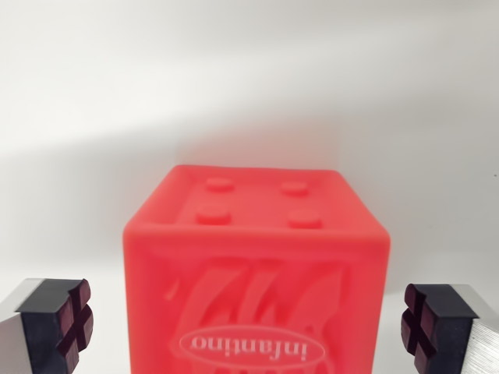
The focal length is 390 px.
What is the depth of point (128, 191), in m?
0.132
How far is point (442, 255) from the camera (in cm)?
13.8
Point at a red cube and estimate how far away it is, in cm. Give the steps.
Location: (255, 266)
Endpoints: (125, 269), (385, 269)
Apparent span = 385 - 125 = 260 px
Real span ≈ 5.4 cm
Depth = focal length × real span / apparent span = 390 × 5.4 / 260 = 8.1 cm
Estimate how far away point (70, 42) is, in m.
0.118
